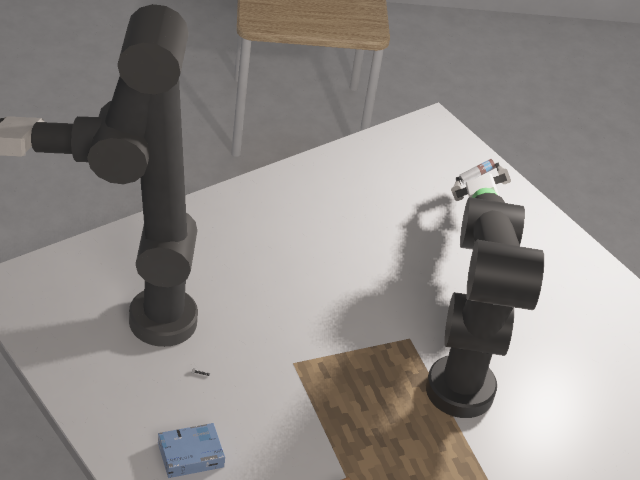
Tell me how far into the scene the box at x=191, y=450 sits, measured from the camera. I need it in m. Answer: about 2.10 metres
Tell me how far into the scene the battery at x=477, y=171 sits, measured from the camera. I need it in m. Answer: about 2.55 metres
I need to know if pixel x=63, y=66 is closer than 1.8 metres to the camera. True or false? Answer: false
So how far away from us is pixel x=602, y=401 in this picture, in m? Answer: about 2.31 metres
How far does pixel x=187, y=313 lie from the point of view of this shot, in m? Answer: about 2.30 metres
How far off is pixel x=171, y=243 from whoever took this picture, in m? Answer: about 2.15 metres
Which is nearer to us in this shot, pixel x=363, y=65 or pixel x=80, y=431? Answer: pixel x=80, y=431
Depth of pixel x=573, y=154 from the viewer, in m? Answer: about 4.30 metres
